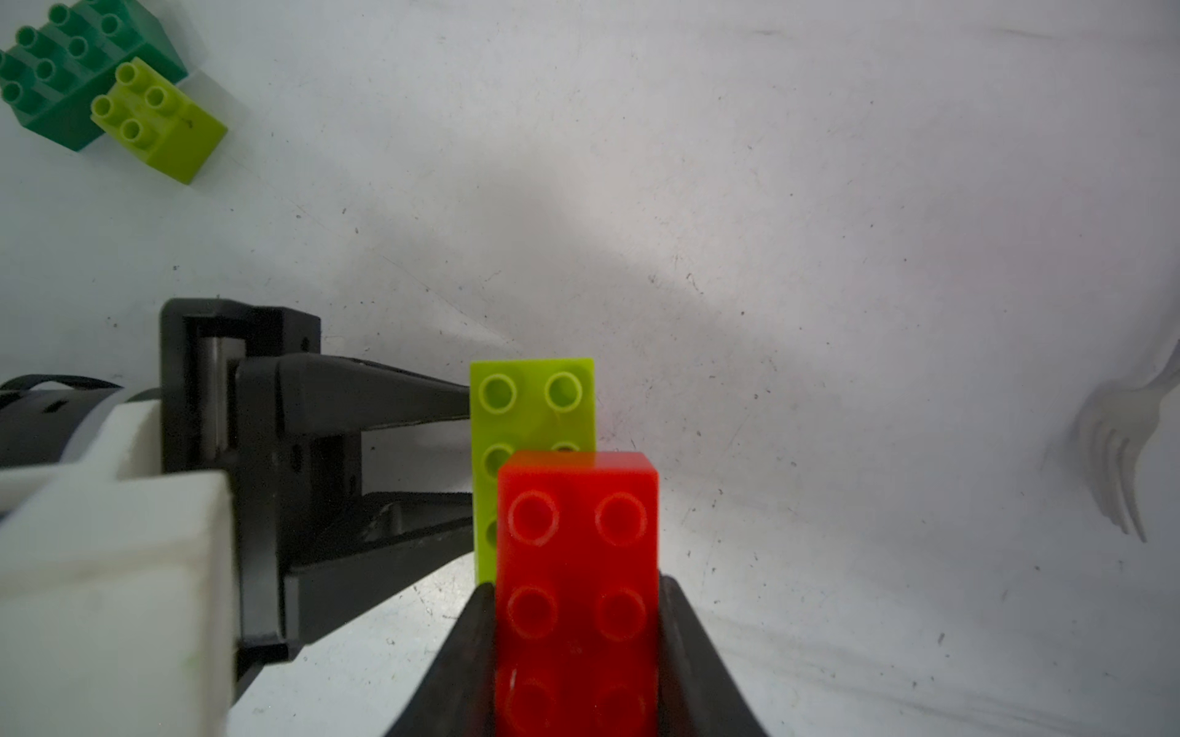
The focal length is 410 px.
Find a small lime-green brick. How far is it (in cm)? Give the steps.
Position in the image: (164, 125)
Edge pixels: (131, 152), (180, 91)
Apparent size = sqrt((180 - 131)**2 + (152 - 91)**2) = 78 px
Actual size ~ 3.1 cm
Depth = focal length * actual size / apparent size = 410 * 3.1 / 78 = 16.3 cm
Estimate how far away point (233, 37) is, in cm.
19.4
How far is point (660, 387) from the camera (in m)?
0.183
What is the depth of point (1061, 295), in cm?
18.3
